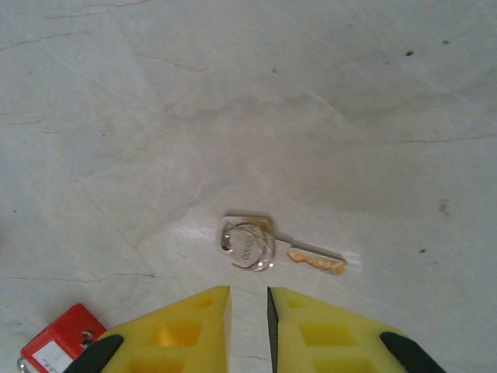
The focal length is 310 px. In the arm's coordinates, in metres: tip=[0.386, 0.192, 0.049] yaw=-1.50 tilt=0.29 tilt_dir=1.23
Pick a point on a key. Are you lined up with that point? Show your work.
Key: at (251, 242)
Spot straight below the gripper: (271, 245)
Gap right in the picture ≈ -0.009 m
Gap up in the picture ≈ 0.000 m
Picture right, in the arm's axes = (cos(yaw), sin(yaw)) = (cos(-1.50), sin(-1.50)) = (0.071, -0.997)
Picture up, in the arm's axes = (-sin(yaw), cos(yaw)) = (0.997, 0.071)
Move = gap right × picture right + gap up × picture up = -0.009 × (0.071, -0.997) + 0.000 × (0.997, 0.071) = (-0.001, 0.009) m
Target = tip + move = (0.386, 0.192) + (-0.001, 0.009) = (0.385, 0.201) m
Length of the move = √((-0.001)² + 0.009²) = 0.009 m
Lined up (within 0.02 m)? 0.009 < 0.02, so yes
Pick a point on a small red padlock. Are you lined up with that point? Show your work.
Small red padlock: at (60, 342)
Spot straight below the gripper: (271, 245)
Gap right in the picture ≈ -0.112 m
Gap up in the picture ≈ -0.067 m
Picture right, in the arm's axes = (cos(yaw), sin(yaw)) = (cos(-1.50), sin(-1.50)) = (0.071, -0.997)
Picture up, in the arm's axes = (-sin(yaw), cos(yaw)) = (0.997, 0.071)
Move = gap right × picture right + gap up × picture up = -0.112 × (0.071, -0.997) + (-0.067) × (0.997, 0.071) = (-0.075, 0.107) m
Target = tip + move = (0.386, 0.192) + (-0.075, 0.107) = (0.311, 0.299) m
Length of the move = √((-0.075)² + 0.107²) = 0.131 m
Lined up (within 0.02 m)? 0.131 ≥ 0.02, so no
